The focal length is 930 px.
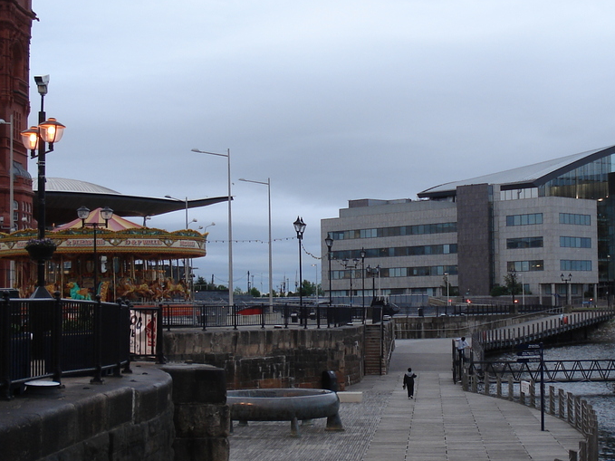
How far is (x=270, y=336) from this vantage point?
39996mm

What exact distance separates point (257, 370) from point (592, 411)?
16.3 metres

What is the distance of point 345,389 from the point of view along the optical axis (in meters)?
43.4

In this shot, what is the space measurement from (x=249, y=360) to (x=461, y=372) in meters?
12.1

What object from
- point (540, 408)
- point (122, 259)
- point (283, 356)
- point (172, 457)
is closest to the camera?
point (172, 457)

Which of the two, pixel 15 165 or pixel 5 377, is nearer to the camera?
pixel 5 377

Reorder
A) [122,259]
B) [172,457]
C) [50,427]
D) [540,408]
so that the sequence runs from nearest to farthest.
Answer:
[50,427], [172,457], [540,408], [122,259]

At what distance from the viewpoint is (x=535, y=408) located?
3472 centimetres

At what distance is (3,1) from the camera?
69367mm

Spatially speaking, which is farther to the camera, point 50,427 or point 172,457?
point 172,457

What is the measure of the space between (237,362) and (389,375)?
1555 cm

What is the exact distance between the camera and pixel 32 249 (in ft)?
53.9

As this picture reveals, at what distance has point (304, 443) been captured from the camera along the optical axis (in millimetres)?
26714

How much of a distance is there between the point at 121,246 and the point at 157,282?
3.64 meters

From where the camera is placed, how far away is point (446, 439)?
2667cm

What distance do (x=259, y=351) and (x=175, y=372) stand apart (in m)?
24.5

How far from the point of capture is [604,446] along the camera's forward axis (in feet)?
110

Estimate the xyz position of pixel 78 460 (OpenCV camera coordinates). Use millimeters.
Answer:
(-2169, 2189, 8980)

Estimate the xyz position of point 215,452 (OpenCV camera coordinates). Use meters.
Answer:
(-1.51, 3.65, 15.39)

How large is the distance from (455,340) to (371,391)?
19.3 metres

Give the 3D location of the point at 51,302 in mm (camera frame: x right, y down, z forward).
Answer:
(-2657, 760, 9925)

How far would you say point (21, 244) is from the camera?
150 feet

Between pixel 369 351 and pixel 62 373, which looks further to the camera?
pixel 369 351
